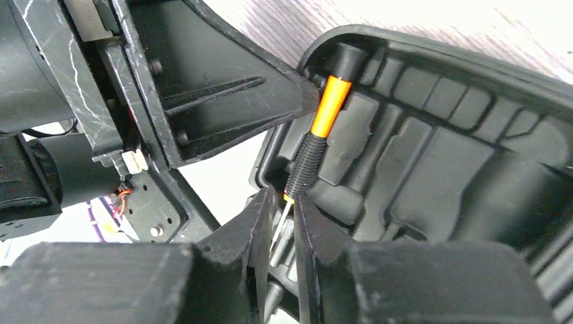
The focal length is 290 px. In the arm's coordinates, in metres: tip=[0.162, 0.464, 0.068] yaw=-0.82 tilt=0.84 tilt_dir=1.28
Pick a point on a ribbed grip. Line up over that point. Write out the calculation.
Ribbed grip: pixel (311, 151)
Spot straight below the gripper: (301, 186)
Offset right in the picture: about 0.006 m
Offset up in the picture: about 0.020 m
Picture right, in the arm's axes = (cos(yaw), sin(yaw)) = (cos(-0.82), sin(-0.82)) = (0.682, -0.731)
Picture up, in the arm's axes = (-sin(yaw), cos(yaw)) = (0.731, 0.682)
Move = offset right * picture right + offset up * picture up = 0.006 * (0.682, -0.731) + 0.020 * (0.731, 0.682) = (0.019, 0.009) m
Target = tip + move = (0.162, 0.464) + (0.019, 0.009) = (0.181, 0.473) m
Distance to move = sqrt(0.019^2 + 0.009^2) = 0.021 m
Lined up before the move (within 0.02 m)? 0.021 >= 0.02, so no
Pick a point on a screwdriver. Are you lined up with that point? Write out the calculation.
Screwdriver: pixel (349, 57)
Spot straight below the gripper: (301, 186)
Offset right in the picture: about 0.027 m
Offset up in the picture: about 0.067 m
Picture right, in the arm's axes = (cos(yaw), sin(yaw)) = (cos(-0.82), sin(-0.82)) = (0.682, -0.731)
Picture up, in the arm's axes = (-sin(yaw), cos(yaw)) = (0.731, 0.682)
Move = offset right * picture right + offset up * picture up = 0.027 * (0.682, -0.731) + 0.067 * (0.731, 0.682) = (0.067, 0.026) m
Target = tip + move = (0.162, 0.464) + (0.067, 0.026) = (0.229, 0.490) m
Distance to move = sqrt(0.067^2 + 0.026^2) = 0.072 m
Lined up (within 0.02 m)? 0.072 >= 0.02, so no
